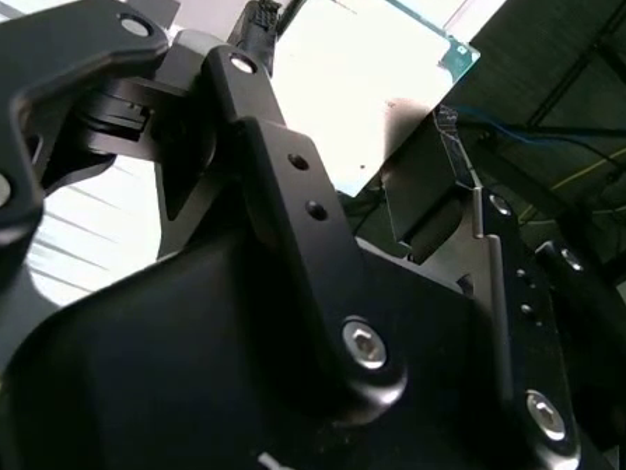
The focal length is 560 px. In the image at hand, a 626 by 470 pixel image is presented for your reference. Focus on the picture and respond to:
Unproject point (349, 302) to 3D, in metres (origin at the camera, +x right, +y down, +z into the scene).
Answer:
(0.005, 0.009, 0.074)

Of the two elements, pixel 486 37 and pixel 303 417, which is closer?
pixel 303 417

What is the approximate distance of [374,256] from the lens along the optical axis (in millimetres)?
95

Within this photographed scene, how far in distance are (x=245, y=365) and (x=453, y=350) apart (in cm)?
3.7

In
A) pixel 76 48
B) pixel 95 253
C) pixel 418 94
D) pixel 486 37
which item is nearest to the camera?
pixel 76 48

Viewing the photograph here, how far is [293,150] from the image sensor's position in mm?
92

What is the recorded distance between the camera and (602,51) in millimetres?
1209

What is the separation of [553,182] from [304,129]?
1490mm

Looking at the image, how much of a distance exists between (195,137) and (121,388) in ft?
0.199

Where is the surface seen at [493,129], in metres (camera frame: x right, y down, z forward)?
(0.441, -0.259, 1.358)

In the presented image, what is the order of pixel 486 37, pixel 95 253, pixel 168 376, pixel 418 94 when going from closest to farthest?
pixel 168 376
pixel 418 94
pixel 95 253
pixel 486 37

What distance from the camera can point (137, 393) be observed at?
0.196 ft

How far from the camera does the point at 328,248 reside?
8.0 cm

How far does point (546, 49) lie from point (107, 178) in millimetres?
1116

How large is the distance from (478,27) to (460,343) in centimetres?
30.9

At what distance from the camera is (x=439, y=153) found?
0.492 ft

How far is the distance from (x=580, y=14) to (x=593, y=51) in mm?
101

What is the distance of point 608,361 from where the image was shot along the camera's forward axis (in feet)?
0.361

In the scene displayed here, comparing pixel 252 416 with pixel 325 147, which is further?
pixel 325 147

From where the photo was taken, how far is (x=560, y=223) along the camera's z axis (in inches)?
61.86

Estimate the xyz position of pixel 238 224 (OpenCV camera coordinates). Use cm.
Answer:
(-1.2, -0.2, 8.8)

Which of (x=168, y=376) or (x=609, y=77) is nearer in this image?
(x=168, y=376)

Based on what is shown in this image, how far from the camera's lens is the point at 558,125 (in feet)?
4.475
